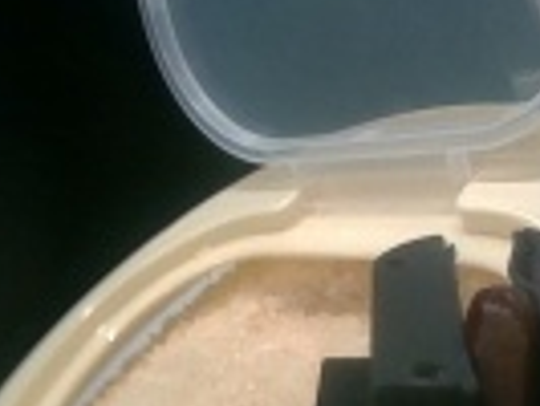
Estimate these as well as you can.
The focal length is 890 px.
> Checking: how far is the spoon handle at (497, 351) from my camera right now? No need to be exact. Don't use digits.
Four inches
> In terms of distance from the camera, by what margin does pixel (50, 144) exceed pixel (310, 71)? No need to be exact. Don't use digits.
Forty-three inches
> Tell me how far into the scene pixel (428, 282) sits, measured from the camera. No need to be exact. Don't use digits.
Four inches
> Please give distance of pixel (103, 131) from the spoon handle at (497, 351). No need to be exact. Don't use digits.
Fifty-two inches
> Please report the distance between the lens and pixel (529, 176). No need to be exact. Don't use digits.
Eight inches
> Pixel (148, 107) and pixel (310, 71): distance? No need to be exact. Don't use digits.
Forty-seven inches
